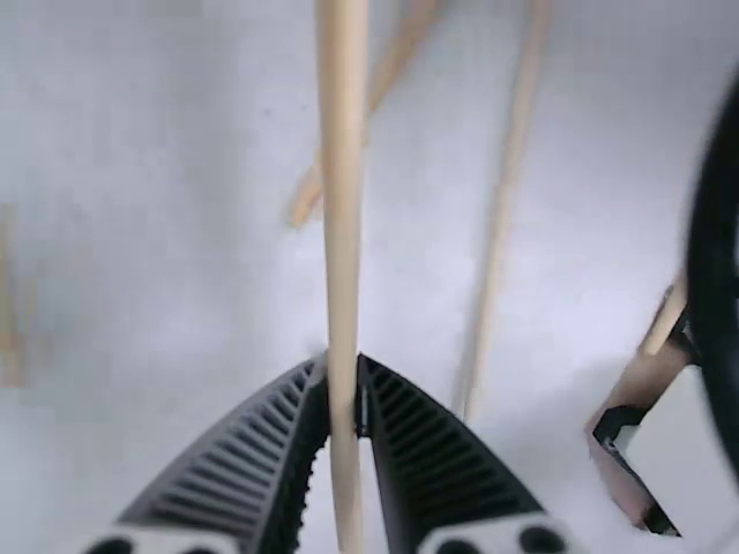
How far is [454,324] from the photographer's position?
183mm

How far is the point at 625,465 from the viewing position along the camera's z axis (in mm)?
203

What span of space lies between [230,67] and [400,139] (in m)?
0.050

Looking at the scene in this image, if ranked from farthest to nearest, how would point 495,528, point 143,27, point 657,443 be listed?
point 657,443 → point 143,27 → point 495,528

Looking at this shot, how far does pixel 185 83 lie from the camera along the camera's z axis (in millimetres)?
137

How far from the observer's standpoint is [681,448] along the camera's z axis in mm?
178

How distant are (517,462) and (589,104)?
142 millimetres

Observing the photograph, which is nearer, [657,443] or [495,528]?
[495,528]

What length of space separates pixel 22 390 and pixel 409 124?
0.157 m

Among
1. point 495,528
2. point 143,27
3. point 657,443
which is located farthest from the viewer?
point 657,443

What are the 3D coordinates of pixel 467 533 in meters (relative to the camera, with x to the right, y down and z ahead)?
(0.014, 0.037, 0.076)

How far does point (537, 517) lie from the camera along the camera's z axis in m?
0.079

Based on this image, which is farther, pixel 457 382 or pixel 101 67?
pixel 457 382

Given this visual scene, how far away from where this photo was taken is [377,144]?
15.1 cm

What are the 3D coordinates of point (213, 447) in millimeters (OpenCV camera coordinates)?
(-29, 31, 96)

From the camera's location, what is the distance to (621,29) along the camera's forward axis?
0.145 meters

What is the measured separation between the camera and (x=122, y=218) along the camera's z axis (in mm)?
153

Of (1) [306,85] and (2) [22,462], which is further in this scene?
(2) [22,462]

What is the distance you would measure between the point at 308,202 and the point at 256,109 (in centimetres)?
3.0

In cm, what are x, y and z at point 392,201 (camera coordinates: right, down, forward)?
(0.7, -2.3, 16.0)

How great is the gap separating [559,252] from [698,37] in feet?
0.237

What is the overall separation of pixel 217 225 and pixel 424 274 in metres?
0.067

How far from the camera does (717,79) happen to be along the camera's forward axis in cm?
15.4
